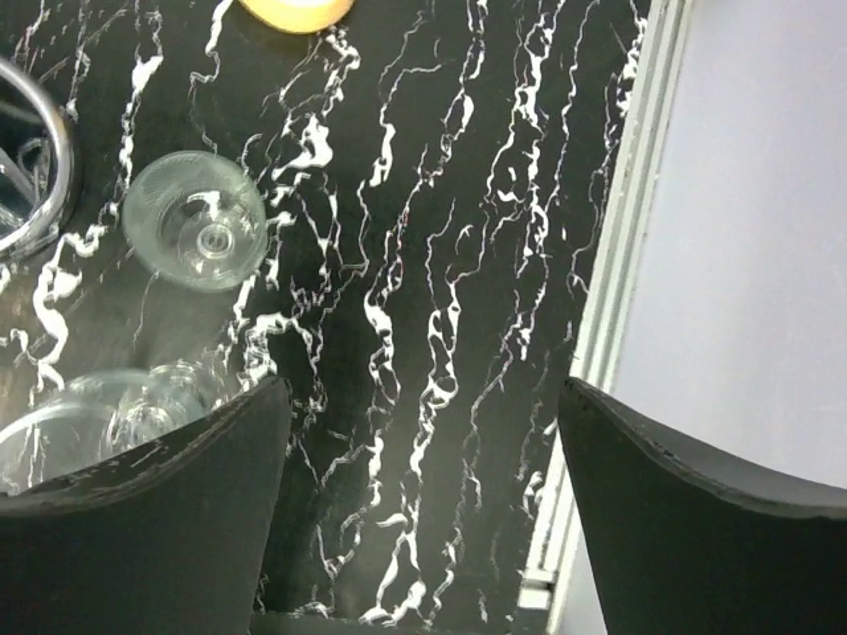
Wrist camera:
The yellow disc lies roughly 344 millimeters from the fingertips.
